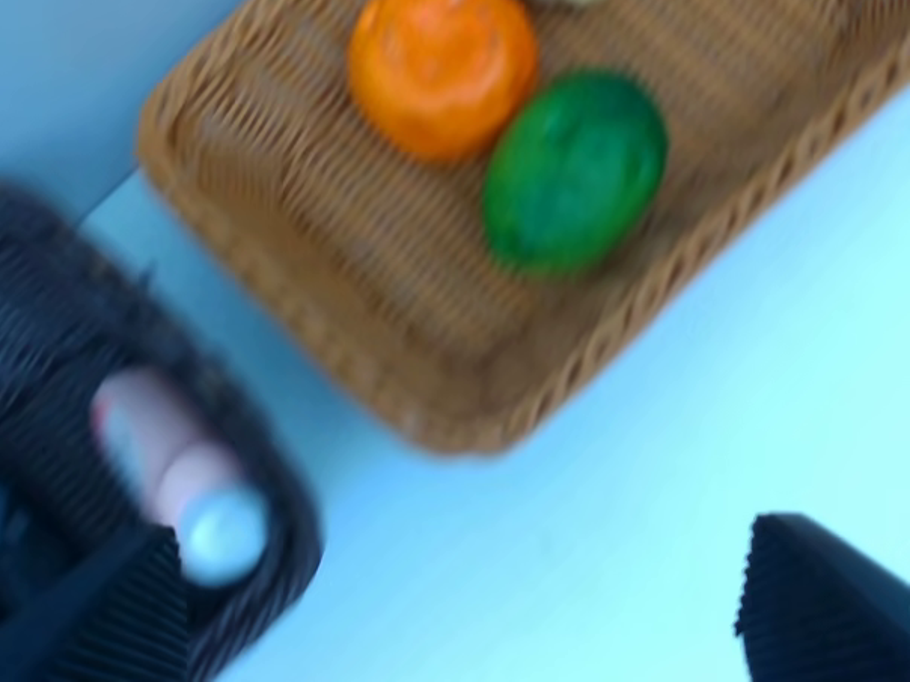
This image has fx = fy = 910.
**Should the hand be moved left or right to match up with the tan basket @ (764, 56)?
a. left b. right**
b

